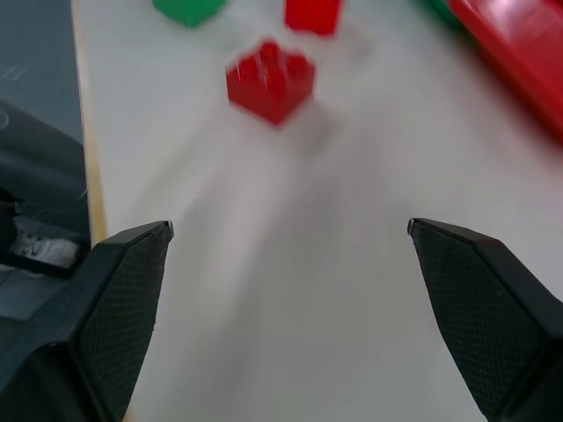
I'm checking: point 465,341 further than 10 centimeters from the camera? -> Nope
I'm checking: point 244,207 further than 5.9 centimeters from the camera? -> Yep
I'm checking: point 62,336 further than 9 centimeters from the camera? -> Nope
I'm checking: point 201,408 further than 5 centimeters from the camera? -> Yep
I'm checking: point 290,243 further than 30 centimeters from the camera? -> Nope
I'm checking: point 149,181 further than 40 centimeters from the camera? -> Nope
